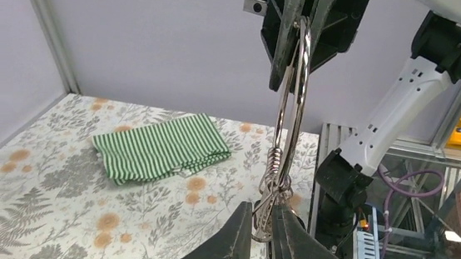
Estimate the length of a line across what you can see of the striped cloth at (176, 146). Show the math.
Physical size ~ 26.2 cm
Edge pixels: (103, 163), (222, 137)
Size in pixels = sqrt((222 - 103)**2 + (163 - 137)**2) = 122 px
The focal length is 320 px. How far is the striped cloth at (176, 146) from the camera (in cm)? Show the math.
Distance = focal length * physical size / size in pixels = 320 * 26.2 / 122 = 68.7 cm
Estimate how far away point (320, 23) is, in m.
0.16
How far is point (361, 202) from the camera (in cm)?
55.8
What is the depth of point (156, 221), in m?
0.61
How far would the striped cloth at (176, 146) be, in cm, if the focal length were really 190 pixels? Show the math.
Distance = focal length * physical size / size in pixels = 190 * 26.2 / 122 = 40.8 cm
